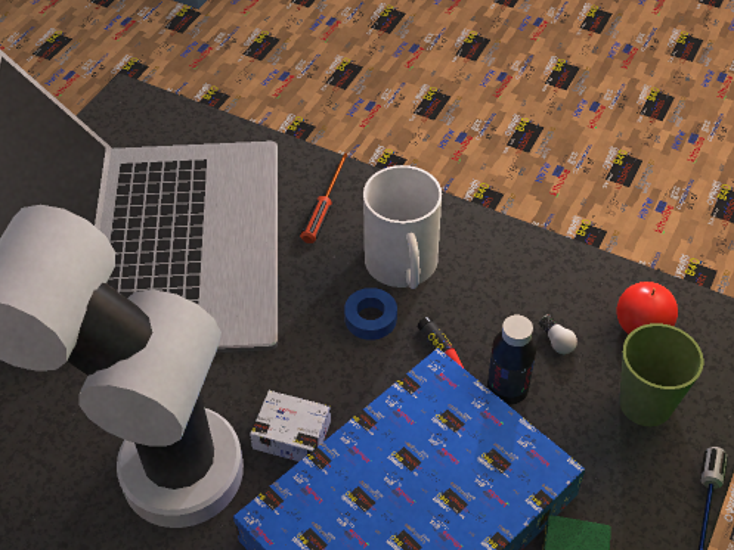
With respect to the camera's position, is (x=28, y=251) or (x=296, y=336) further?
(x=296, y=336)

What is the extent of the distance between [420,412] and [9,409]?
1.461ft

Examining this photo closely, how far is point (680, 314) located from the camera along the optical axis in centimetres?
122.4

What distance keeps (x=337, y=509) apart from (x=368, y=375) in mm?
198

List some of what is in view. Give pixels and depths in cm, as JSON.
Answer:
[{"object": "mug", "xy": [402, 241], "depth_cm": 118.7}, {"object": "bottle", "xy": [513, 360], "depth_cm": 109.0}, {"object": "cup", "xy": [657, 364], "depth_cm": 114.0}, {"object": "marker", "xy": [437, 338], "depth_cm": 118.4}]

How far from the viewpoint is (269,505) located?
102.0 centimetres

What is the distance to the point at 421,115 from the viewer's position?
2435 mm

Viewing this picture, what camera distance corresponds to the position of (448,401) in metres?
1.089

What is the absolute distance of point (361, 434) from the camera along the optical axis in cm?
106.7

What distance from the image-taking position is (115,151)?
4.534 feet

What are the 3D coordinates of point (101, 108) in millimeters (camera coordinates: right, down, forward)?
(-363, -228, 1451)

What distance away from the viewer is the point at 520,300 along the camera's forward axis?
1.239 meters

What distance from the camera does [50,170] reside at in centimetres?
125.3

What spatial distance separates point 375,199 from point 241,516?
0.409m

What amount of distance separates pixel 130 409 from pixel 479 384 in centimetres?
37.0

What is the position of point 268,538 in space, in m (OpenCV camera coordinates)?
(-0.092, 0.245, 0.999)
